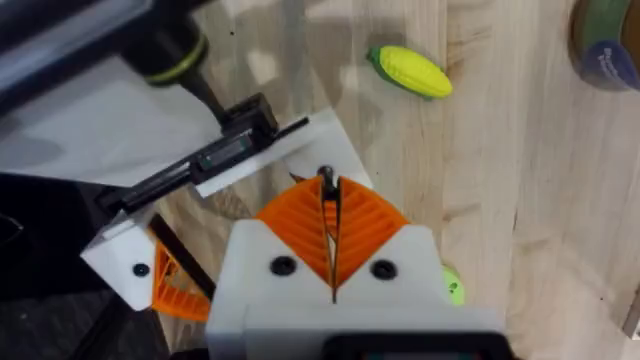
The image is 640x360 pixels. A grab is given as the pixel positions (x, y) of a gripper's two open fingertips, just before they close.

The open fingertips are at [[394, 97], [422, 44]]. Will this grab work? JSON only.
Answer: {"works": true}

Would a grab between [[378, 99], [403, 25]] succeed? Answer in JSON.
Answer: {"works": true}

